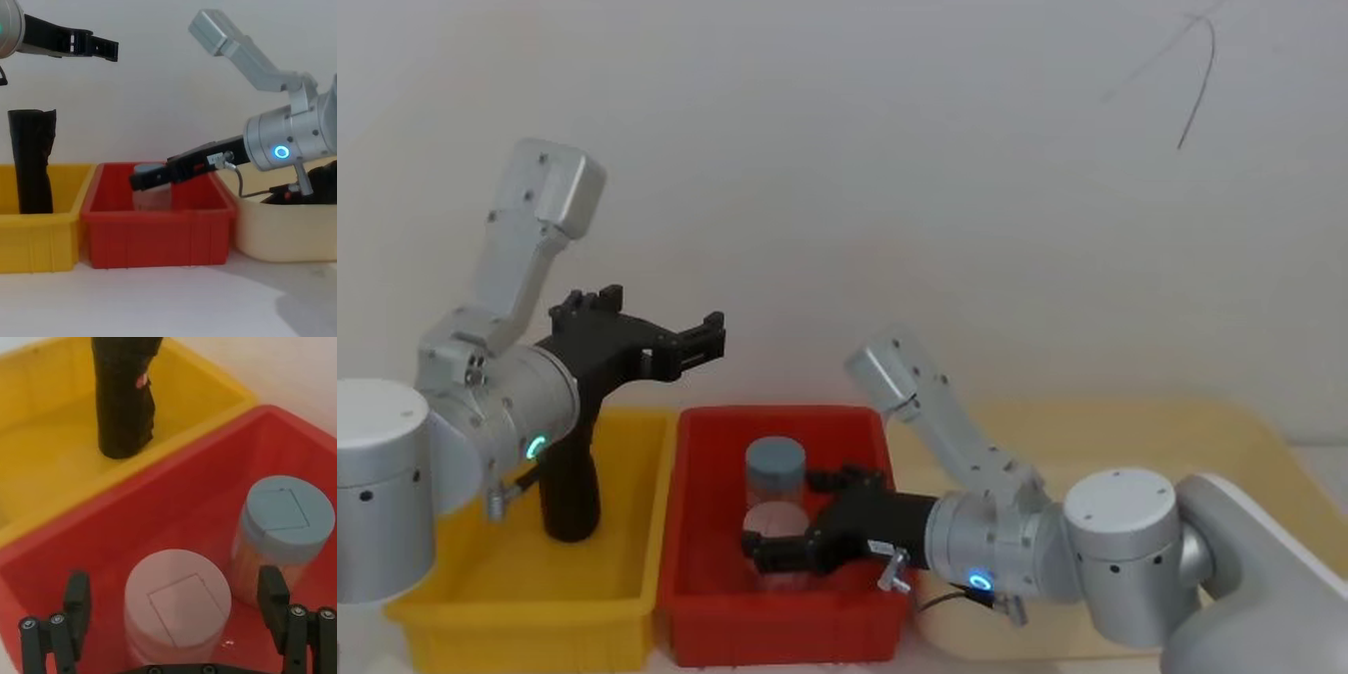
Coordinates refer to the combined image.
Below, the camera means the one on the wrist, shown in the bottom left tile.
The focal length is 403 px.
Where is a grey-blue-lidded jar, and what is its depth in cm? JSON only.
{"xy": [284, 517], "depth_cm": 22.2}
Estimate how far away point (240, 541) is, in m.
0.241
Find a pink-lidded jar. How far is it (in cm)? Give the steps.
Position in the image: (177, 605)
Edge pixels: (124, 606), (231, 606)
Span in the image = 231 - 124 = 107 px
Real span ≈ 5.0 cm
Distance from the camera = focal length · real span / span in the image = 403 · 5.0 / 107 = 18.8 cm
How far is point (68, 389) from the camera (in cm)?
39.7
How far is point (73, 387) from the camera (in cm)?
40.0
